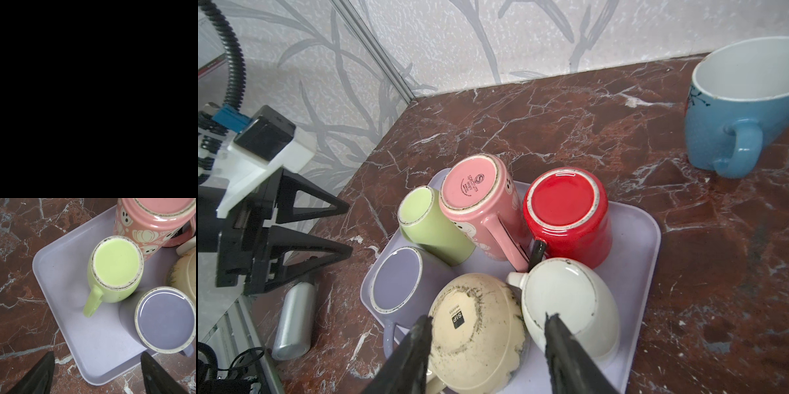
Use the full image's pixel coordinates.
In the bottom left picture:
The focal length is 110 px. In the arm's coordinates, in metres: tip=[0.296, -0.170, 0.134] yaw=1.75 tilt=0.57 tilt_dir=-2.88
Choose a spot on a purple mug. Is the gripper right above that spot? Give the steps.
Purple mug: pixel (165, 319)
Going straight down, the gripper lands at: (101, 330)
Offset right in the image ≈ 0.080 m
Offset up in the image ≈ 0.028 m
Image right, in the arm's axes = (cos(yaw), sin(yaw)) = (cos(1.75), sin(1.75)) = (-0.178, 0.984)
Image up, in the arm's axes = (-sin(yaw), cos(yaw)) = (-0.984, -0.178)
Move = offset right · image right + offset up · image up = 0.080 · (-0.178, 0.984) + 0.028 · (-0.984, -0.178) = (-0.042, 0.074) m
New position = tip + move = (0.296, -0.170) + (-0.042, 0.074) = (0.254, -0.096) m
Length of the move = √((-0.042)² + 0.074²) = 0.085 m
Lined up (within 0.02 m)? 0.085 ≥ 0.02, so no
